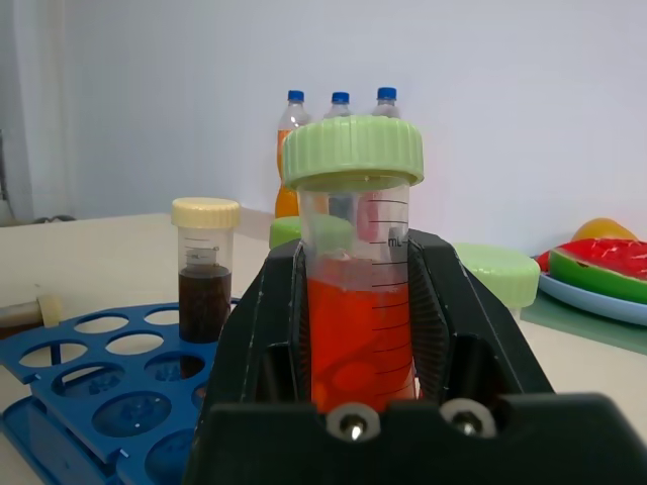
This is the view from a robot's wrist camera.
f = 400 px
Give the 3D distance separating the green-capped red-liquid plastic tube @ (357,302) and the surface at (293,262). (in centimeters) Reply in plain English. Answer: As the crow flies, the green-capped red-liquid plastic tube @ (357,302) to the surface at (293,262) is 1.7 centimeters.
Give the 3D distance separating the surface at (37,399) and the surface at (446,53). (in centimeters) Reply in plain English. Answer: As the crow flies, the surface at (37,399) to the surface at (446,53) is 65.3 centimeters.
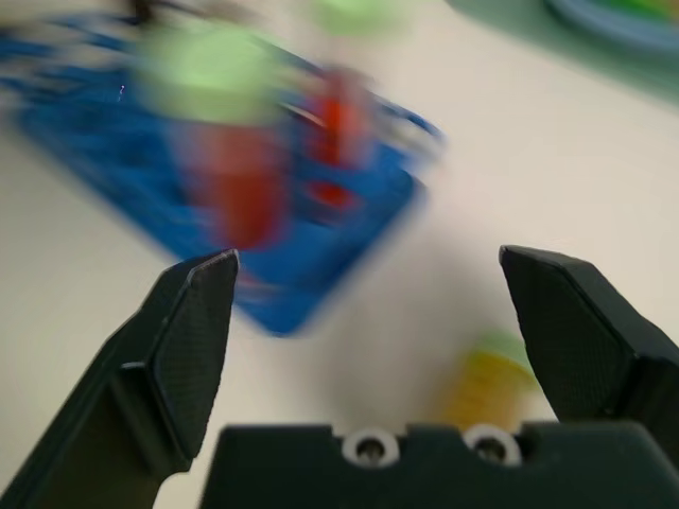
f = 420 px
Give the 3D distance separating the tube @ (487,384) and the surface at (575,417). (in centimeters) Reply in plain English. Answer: As the crow flies, the tube @ (487,384) to the surface at (575,417) is 9.7 centimeters.
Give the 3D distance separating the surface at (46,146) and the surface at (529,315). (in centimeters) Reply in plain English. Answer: As the crow flies, the surface at (46,146) to the surface at (529,315) is 26.3 centimeters.
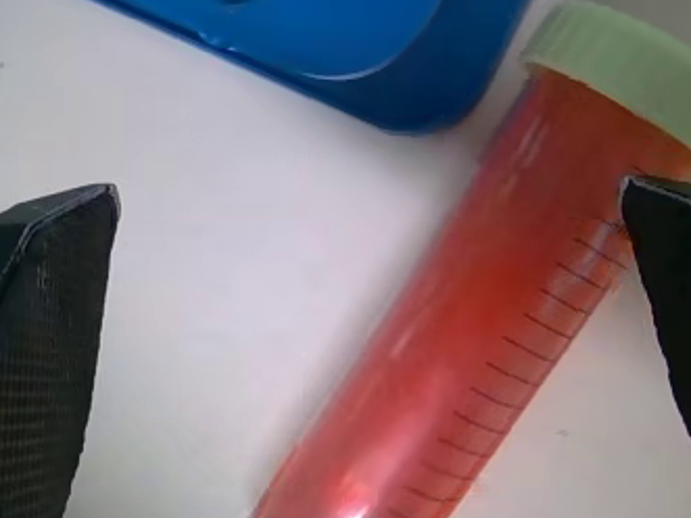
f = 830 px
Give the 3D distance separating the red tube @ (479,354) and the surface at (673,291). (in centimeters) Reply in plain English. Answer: As the crow flies, the red tube @ (479,354) to the surface at (673,291) is 4.7 centimeters.
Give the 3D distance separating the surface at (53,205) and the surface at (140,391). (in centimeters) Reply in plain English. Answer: As the crow flies, the surface at (53,205) to the surface at (140,391) is 9.3 centimeters.
